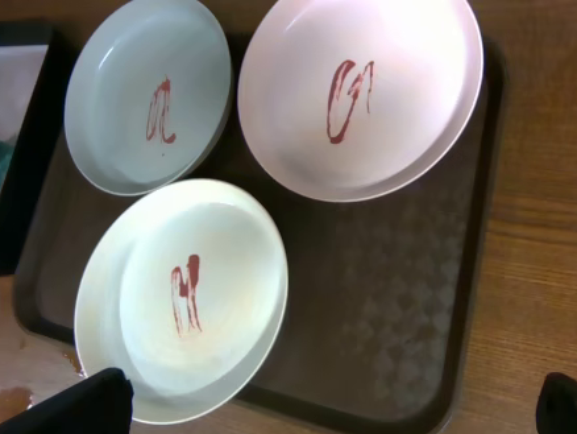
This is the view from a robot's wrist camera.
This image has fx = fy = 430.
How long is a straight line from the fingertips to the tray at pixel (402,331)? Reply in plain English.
Around 0.206 meters to the tray at pixel (402,331).
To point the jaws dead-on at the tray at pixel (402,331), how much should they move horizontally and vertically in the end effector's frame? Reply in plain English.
Aligning the claw with the tray at pixel (402,331) in the gripper's frame takes 0.047 meters right and 0.110 meters down.
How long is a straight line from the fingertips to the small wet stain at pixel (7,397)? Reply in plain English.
Around 0.439 meters to the small wet stain at pixel (7,397).
